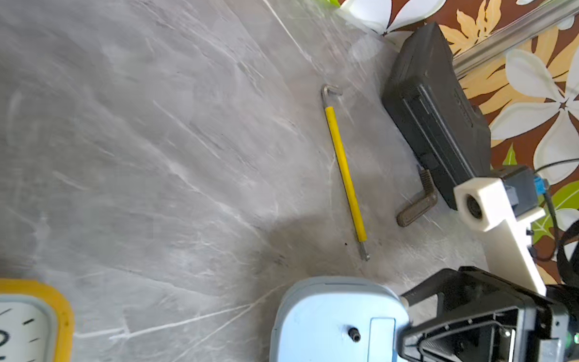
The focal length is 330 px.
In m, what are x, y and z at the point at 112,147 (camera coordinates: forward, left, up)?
(0.217, 0.101, 0.017)

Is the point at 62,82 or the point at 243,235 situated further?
the point at 243,235

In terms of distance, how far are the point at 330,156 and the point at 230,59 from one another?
125 mm

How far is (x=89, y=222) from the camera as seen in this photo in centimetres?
19.6

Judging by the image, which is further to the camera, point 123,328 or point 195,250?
point 195,250

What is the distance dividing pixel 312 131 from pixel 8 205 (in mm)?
232

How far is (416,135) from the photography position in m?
0.453

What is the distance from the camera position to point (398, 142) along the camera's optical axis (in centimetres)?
45.9

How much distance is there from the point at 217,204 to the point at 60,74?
10.7 cm

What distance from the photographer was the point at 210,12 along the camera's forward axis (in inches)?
11.88

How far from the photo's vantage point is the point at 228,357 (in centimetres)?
21.5

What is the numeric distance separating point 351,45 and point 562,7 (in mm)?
430

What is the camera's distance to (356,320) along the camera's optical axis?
0.200 metres

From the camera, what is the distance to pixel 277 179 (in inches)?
11.46

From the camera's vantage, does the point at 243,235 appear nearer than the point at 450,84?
Yes

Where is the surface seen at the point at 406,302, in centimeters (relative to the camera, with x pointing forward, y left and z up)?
(23.5, -9.2, -8.9)

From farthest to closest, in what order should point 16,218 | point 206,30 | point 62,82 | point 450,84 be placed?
1. point 450,84
2. point 206,30
3. point 62,82
4. point 16,218

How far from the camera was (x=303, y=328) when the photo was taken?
19.5 centimetres

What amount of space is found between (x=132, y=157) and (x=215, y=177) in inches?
2.09

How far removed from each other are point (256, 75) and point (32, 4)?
0.147 metres

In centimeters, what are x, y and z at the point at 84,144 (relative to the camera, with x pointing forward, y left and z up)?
(20.9, 11.1, 1.7)

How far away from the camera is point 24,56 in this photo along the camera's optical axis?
206mm

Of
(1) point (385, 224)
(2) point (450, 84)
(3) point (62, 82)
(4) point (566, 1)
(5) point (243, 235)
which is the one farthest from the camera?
(4) point (566, 1)
